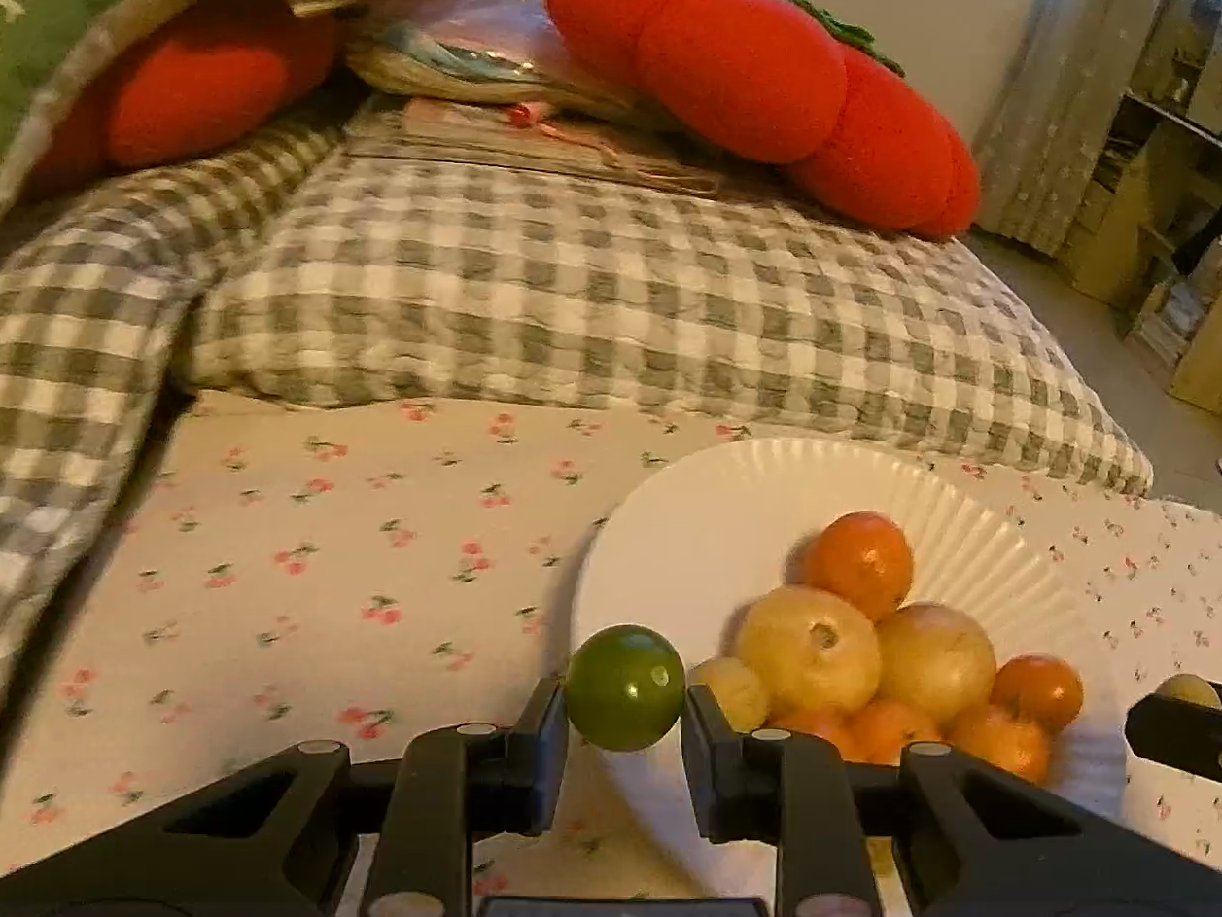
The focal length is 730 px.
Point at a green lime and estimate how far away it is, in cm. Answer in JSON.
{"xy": [624, 691], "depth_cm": 14.3}
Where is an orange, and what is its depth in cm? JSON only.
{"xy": [862, 559], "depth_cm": 24.7}
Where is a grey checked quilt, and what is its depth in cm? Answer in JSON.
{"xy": [398, 279], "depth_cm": 30.6}
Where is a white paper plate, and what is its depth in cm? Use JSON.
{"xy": [700, 538], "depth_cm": 26.5}
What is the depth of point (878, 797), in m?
0.10
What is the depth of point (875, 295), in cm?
37.6
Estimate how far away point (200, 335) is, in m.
0.29
